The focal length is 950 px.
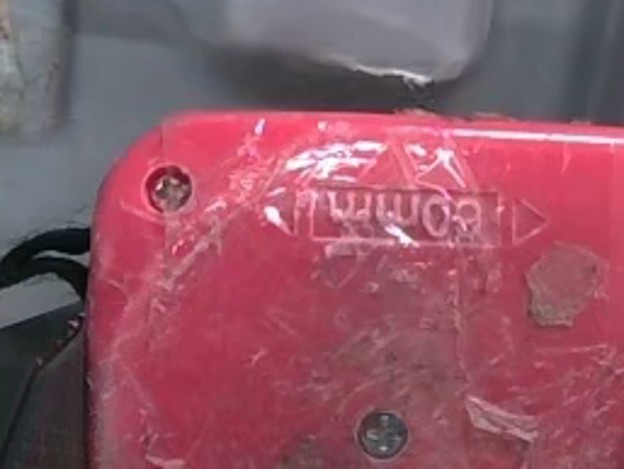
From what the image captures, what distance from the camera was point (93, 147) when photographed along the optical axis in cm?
11.6

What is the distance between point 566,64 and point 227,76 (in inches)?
1.64

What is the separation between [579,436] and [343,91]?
0.047m

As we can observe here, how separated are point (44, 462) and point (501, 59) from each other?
7.3cm

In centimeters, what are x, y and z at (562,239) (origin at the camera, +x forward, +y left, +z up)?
(9.0, -2.3, 0.0)

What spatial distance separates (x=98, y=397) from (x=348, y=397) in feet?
0.075

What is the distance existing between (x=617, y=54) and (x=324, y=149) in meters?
0.046

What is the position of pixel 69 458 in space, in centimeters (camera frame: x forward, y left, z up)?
(8.3, 2.1, -2.0)

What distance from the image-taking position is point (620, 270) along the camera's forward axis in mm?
90

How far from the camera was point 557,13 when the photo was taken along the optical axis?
117 mm

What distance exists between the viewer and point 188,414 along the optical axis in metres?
0.087

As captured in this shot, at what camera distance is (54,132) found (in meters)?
0.115

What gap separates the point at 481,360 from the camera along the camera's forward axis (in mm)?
88

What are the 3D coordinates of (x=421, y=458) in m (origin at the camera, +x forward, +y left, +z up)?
(0.088, -0.010, -0.020)

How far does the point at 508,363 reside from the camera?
0.290 feet

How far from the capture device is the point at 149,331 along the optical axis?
0.087 m

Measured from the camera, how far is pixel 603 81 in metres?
0.117
